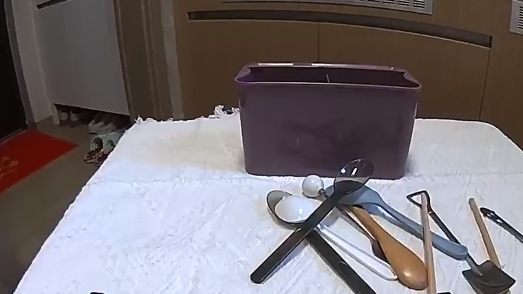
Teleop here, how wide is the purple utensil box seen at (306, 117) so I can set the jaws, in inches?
approx. 7.1in
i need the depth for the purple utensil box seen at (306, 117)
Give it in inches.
approx. 14.1in
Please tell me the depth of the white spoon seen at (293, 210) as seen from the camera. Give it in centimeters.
approx. 32.8cm
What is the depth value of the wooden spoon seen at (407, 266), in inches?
approx. 10.3in
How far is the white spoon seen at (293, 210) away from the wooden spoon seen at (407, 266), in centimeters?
approx. 11.5cm
